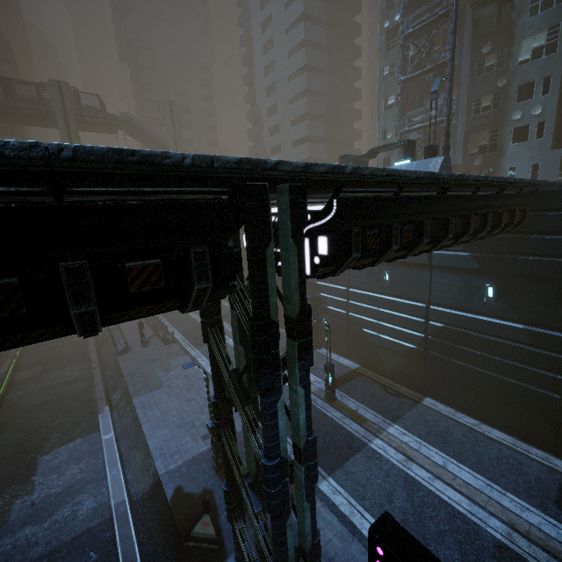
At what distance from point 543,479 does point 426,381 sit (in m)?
6.31

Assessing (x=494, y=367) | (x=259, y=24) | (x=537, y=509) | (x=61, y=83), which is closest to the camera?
(x=537, y=509)

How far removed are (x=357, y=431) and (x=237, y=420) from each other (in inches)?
269

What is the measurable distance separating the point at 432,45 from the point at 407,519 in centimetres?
3310

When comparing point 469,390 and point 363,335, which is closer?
point 469,390

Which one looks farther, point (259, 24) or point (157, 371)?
point (259, 24)

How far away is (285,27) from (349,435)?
51.4 m

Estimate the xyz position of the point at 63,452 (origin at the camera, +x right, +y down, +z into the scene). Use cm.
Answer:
(-1265, 999, 1636)

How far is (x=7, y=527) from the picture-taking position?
12406 mm

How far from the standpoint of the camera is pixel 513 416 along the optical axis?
46.0 feet

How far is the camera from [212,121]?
62.8 m

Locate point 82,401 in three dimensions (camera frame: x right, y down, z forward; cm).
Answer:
(-1491, 905, 2106)

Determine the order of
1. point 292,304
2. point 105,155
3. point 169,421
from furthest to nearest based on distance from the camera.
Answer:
point 169,421
point 292,304
point 105,155

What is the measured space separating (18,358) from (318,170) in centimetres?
3815

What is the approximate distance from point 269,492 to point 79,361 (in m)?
29.4

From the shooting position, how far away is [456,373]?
618 inches

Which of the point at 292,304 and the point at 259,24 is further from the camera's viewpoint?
the point at 259,24

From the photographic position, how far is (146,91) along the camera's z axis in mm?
54500

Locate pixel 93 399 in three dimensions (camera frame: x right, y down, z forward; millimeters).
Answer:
(-14209, 8951, 21297)

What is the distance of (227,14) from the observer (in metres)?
78.6

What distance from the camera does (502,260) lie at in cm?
1302

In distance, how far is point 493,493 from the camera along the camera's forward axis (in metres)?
11.4

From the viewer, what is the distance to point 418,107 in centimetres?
2947
